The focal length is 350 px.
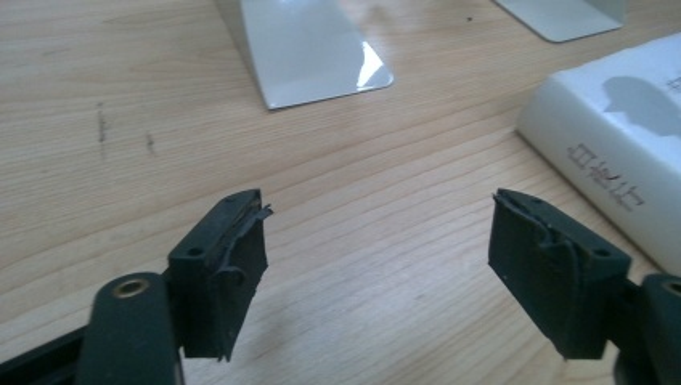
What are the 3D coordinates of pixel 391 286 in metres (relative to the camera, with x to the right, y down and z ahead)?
(0.021, 0.039, 0.144)

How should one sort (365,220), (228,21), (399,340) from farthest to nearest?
(228,21), (365,220), (399,340)

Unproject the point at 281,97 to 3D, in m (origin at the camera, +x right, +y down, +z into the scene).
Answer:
(-0.033, -0.055, 0.198)

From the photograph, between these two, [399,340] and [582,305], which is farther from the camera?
[399,340]

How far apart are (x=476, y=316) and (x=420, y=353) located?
1.14 inches

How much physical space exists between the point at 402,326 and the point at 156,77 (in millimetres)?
187

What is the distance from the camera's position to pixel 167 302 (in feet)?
0.201

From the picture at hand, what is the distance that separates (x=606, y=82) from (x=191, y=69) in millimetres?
223

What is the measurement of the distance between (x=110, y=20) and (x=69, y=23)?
0.023 metres

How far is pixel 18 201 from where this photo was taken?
0.482ft

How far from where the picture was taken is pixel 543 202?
88mm

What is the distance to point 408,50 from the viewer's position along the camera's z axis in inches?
9.49

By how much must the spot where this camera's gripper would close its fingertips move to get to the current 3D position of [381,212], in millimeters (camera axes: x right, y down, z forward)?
(9, 2, 50)

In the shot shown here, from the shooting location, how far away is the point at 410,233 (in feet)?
0.522

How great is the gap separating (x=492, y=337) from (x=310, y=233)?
84mm

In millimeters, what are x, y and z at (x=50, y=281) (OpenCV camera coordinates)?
(-109, 33, 130)

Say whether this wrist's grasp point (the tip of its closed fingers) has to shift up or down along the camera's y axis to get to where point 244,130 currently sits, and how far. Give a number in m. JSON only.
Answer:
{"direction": "up", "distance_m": 0.040}

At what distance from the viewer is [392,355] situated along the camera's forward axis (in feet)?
0.423

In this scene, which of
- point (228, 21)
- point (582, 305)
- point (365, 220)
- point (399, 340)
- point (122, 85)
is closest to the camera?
point (582, 305)

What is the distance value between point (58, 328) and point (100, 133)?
0.308 ft

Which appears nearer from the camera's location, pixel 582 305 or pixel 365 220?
pixel 582 305

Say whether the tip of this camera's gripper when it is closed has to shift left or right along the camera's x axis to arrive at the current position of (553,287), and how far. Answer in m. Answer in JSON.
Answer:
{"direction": "right", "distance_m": 0.036}

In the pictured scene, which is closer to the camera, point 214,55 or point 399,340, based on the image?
point 399,340

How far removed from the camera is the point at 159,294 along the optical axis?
6.3 centimetres

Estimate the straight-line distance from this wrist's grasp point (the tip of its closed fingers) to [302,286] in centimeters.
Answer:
4.7

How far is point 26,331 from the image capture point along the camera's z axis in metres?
0.120

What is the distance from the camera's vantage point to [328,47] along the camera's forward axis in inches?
9.09
